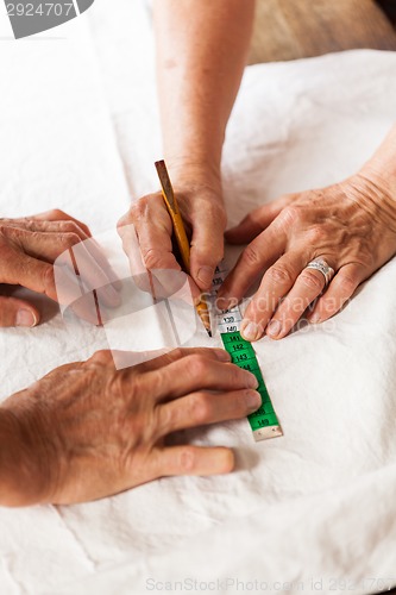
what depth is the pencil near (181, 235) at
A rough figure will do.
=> approx. 0.75 metres
